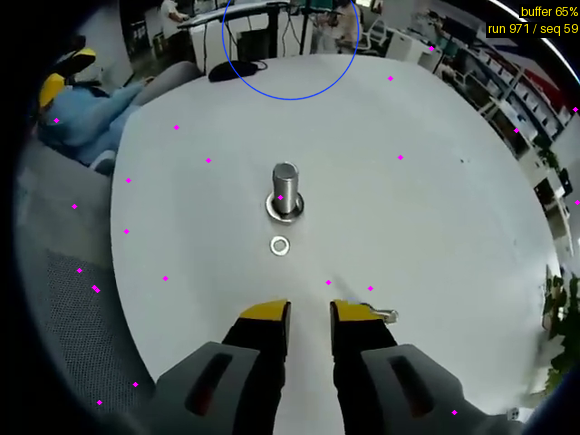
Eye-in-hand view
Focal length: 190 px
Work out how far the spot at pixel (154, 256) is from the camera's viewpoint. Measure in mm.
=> 156
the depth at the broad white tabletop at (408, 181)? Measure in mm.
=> 226
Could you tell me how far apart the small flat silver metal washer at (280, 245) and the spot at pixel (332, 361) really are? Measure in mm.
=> 120
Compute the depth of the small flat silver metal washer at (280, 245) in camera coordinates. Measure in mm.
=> 176
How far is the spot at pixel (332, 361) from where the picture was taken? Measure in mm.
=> 135
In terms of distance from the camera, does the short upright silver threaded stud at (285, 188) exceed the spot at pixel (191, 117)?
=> No
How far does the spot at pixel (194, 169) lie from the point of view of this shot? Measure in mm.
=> 204
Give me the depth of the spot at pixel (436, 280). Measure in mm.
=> 173
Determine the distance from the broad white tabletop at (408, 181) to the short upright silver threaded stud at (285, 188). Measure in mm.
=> 177
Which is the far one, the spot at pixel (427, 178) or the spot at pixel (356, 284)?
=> spot at pixel (427, 178)
